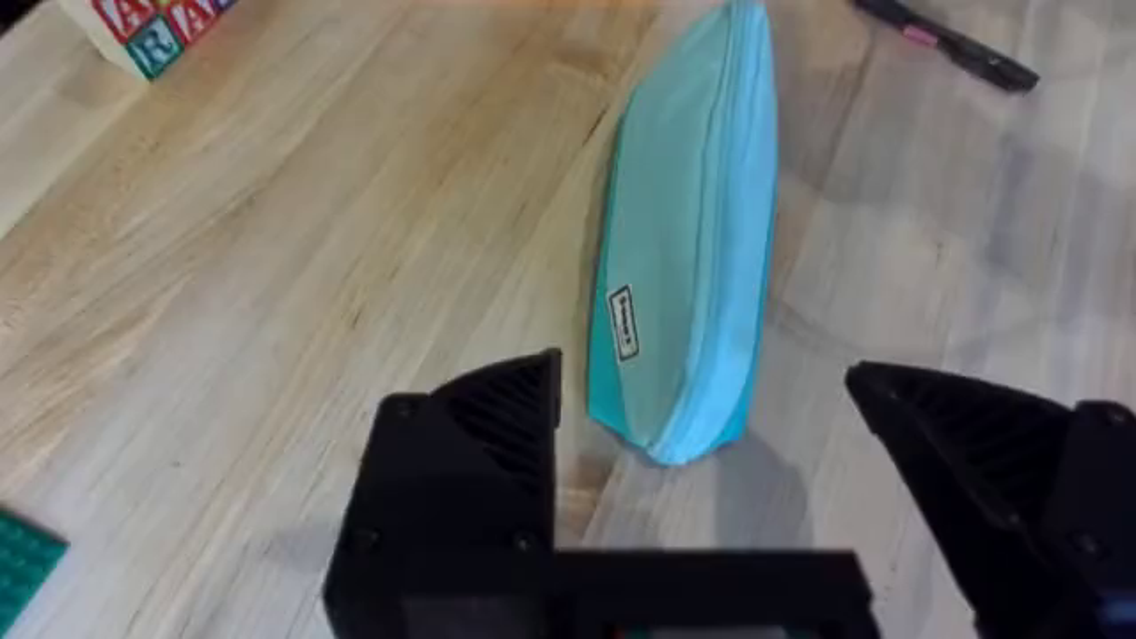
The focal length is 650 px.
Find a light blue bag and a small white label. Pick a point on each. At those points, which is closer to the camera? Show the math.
Light blue bag: pixel (687, 224), depth ≈ 26.1 cm
Small white label: pixel (622, 307), depth ≈ 29.4 cm
Compare the depths: 26.1 < 29.4
Closer: light blue bag
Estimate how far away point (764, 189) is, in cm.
27.4
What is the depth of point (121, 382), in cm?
29.8
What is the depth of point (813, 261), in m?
0.36
